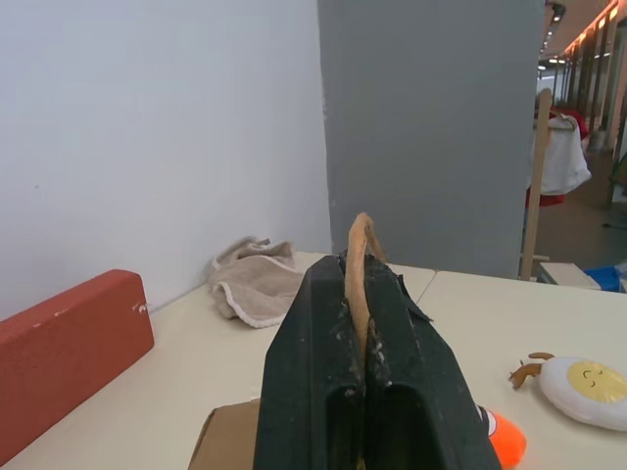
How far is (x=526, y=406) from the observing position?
0.374 meters

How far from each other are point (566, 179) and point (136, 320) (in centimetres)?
153.4

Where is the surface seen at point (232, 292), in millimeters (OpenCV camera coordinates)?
(-122, 86, 583)

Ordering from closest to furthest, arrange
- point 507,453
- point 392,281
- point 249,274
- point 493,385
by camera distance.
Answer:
point 392,281 → point 507,453 → point 493,385 → point 249,274

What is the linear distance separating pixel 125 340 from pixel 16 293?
5.34 inches

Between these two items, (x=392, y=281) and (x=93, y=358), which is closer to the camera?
(x=392, y=281)

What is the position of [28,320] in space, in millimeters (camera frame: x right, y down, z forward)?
(-296, 89, 396)

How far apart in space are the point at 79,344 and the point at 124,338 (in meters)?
0.061

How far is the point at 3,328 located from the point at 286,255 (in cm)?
46.1

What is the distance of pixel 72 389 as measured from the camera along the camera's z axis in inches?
16.91

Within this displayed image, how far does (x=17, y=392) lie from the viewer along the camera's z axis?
37.7 cm

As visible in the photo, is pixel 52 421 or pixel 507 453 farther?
pixel 52 421

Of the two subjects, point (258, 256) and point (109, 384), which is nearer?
point (109, 384)

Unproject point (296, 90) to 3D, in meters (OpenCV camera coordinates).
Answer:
(-0.038, -0.321, 0.850)

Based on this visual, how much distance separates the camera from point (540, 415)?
364mm

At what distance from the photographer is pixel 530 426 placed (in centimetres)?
35.4

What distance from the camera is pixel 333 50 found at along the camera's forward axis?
907 millimetres

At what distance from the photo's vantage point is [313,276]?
0.076 metres

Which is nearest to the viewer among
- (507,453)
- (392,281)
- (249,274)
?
(392,281)

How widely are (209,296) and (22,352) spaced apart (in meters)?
0.308

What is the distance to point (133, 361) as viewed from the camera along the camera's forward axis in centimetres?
50.3

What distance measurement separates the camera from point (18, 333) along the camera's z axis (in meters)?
0.376

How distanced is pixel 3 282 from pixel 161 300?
0.231 m
